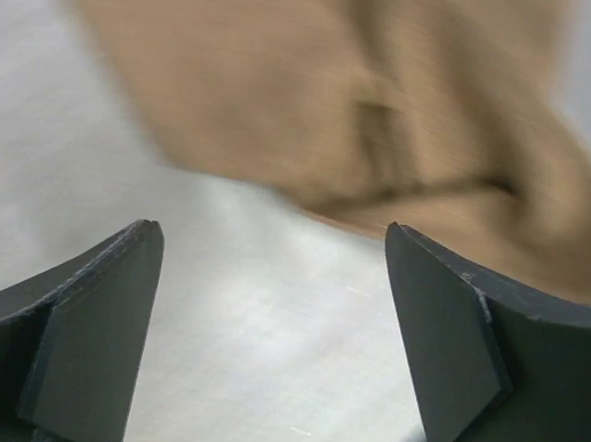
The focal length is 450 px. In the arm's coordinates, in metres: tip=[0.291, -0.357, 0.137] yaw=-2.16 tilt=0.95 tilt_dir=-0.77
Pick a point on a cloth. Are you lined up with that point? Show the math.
Cloth: at (349, 57)
Spot straight below the gripper: (225, 222)
Error right in the image: about 0.059 m
Error up in the image: about 0.090 m
Image right, in the arm's axes = (cos(yaw), sin(yaw)) = (cos(-2.16), sin(-2.16)) = (-0.556, -0.831)
Image up, in the arm's axes = (-sin(yaw), cos(yaw)) = (0.831, -0.556)
Move = error right * image right + error up * image up = 0.059 * (-0.556, -0.831) + 0.090 * (0.831, -0.556) = (0.042, -0.099) m
Target = tip + move = (0.291, -0.357) + (0.042, -0.099) = (0.333, -0.456) m
Distance to move = sqrt(0.042^2 + (-0.099)^2) = 0.108 m
Lined up (within 0.02 m)? 0.108 >= 0.02, so no
